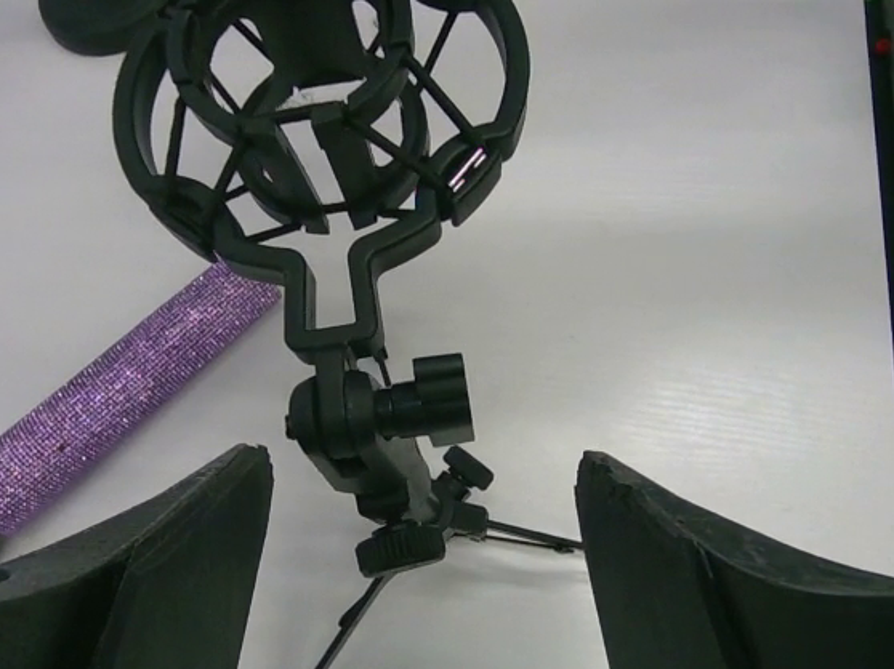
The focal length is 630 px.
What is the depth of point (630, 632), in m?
0.110
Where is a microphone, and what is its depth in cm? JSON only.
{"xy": [117, 392], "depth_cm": 30.9}
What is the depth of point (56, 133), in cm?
41.8
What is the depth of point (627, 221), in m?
0.344
